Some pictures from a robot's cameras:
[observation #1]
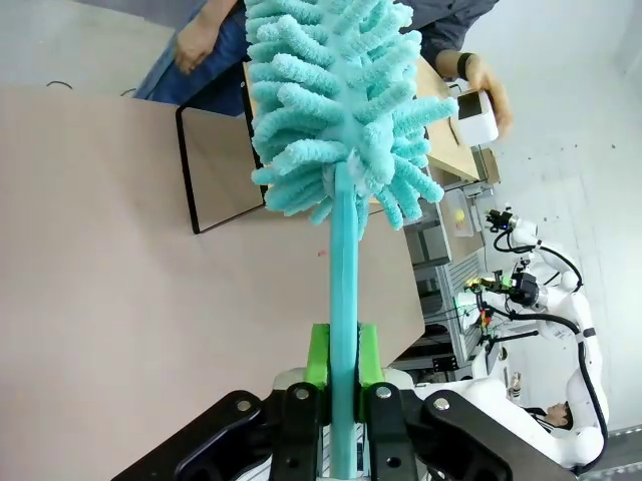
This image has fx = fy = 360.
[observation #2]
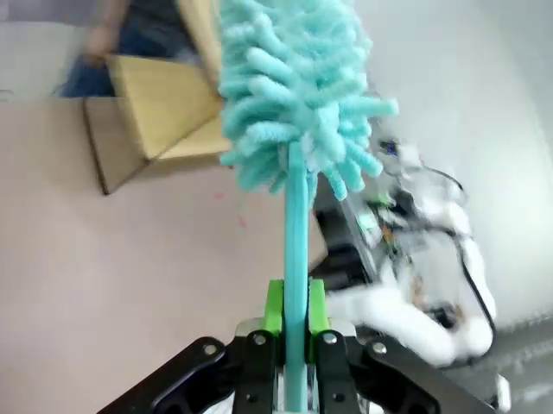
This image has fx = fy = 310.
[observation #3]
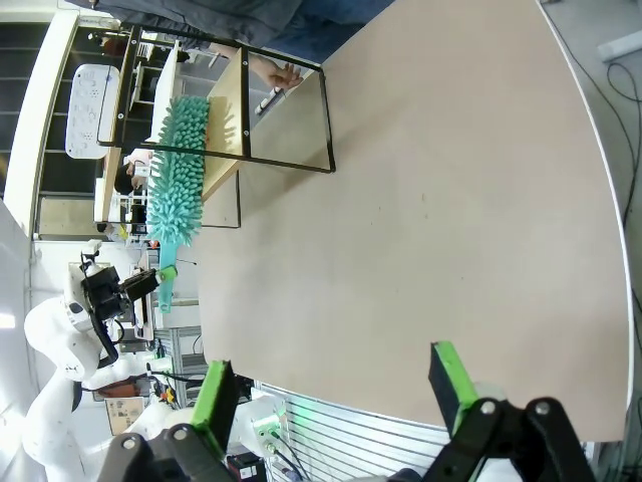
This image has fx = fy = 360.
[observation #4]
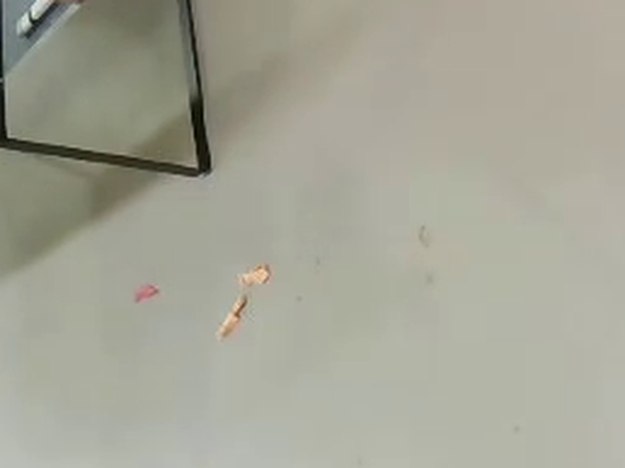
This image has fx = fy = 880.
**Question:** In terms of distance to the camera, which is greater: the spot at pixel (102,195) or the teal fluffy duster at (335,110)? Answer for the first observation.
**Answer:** The spot at pixel (102,195)

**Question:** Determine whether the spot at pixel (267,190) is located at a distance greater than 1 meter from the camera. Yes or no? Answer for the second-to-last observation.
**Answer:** No

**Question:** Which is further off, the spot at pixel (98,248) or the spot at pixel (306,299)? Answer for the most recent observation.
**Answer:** The spot at pixel (98,248)

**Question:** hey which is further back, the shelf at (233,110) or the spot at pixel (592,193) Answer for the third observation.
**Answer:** The shelf at (233,110)

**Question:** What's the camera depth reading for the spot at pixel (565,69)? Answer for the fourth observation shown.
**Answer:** 0.39 meters

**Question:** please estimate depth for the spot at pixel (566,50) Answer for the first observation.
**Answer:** 2.28 meters

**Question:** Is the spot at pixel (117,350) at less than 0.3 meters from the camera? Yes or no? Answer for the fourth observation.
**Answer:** No

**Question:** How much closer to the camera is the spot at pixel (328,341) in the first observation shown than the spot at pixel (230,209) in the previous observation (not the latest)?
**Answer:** 0.83 meters

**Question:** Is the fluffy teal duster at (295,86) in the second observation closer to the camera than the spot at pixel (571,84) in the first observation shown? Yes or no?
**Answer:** Yes

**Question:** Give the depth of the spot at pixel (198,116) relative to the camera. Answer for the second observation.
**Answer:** 0.57 meters

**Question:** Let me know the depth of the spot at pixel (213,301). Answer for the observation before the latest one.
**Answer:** 1.07 meters

